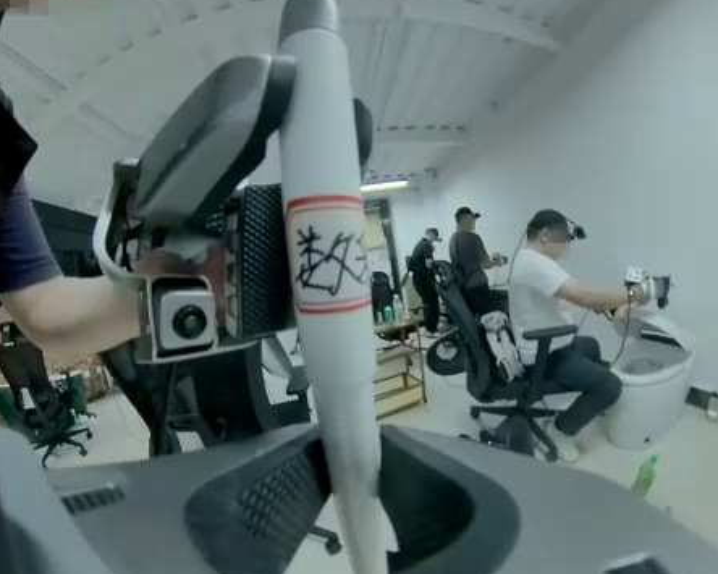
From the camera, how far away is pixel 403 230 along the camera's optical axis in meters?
4.564

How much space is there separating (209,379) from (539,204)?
2.789 meters

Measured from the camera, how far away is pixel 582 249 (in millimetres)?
1583

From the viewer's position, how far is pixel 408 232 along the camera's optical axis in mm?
4548

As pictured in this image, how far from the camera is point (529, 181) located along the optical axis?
6.752 feet

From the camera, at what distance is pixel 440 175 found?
3913 millimetres

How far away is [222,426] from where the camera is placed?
0.559 m

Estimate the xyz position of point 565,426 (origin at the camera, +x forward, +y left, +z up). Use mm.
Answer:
(1013, -1170, -778)

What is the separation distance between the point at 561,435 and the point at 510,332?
714 millimetres

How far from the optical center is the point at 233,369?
0.548m

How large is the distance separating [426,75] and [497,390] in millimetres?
2731

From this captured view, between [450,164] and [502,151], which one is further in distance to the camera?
[450,164]

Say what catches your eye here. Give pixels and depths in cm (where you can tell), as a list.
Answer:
- seated person [553,308]
- black scribble [330,275]: 7.2 cm
- green bottle [646,476]

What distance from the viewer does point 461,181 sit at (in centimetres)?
332.5

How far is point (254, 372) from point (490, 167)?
10.588 ft

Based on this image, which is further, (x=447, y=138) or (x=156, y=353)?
(x=447, y=138)

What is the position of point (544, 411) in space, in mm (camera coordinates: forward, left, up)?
(1149, -1111, -738)

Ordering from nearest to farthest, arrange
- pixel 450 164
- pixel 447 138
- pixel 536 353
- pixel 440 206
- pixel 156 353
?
pixel 156 353
pixel 536 353
pixel 447 138
pixel 450 164
pixel 440 206
